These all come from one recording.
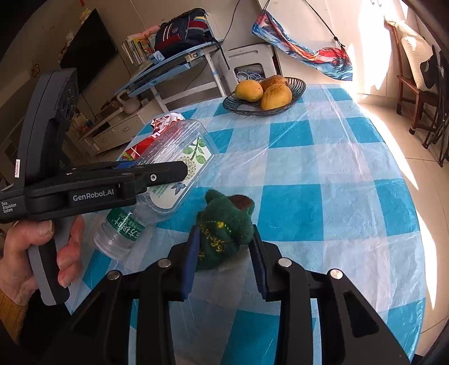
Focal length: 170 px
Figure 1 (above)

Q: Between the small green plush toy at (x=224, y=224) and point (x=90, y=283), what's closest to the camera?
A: small green plush toy at (x=224, y=224)
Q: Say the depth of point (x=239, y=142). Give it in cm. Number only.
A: 22.2
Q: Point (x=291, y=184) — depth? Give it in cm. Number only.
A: 15.3
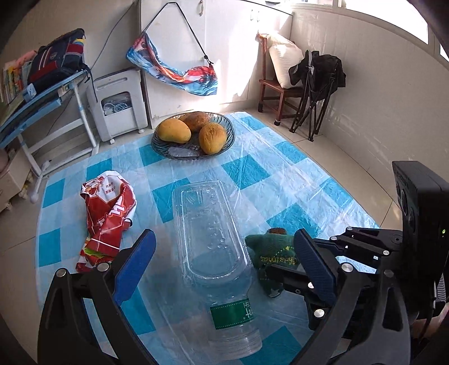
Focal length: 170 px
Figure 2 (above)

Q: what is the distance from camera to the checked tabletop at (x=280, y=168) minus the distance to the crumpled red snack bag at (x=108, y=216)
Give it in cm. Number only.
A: 12.7
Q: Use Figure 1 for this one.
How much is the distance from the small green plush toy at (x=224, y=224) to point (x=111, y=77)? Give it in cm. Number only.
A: 218.2
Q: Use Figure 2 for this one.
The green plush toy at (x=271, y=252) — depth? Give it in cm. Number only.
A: 15.1
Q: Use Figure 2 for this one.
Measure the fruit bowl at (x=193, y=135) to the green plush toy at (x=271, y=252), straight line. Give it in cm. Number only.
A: 24.2
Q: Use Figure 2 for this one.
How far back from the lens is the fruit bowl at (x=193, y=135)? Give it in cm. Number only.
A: 30.8
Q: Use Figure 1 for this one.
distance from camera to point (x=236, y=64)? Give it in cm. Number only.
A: 91.0
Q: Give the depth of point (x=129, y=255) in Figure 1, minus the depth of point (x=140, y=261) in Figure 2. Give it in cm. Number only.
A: 8.0
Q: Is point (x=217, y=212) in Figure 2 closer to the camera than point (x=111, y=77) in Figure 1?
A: yes
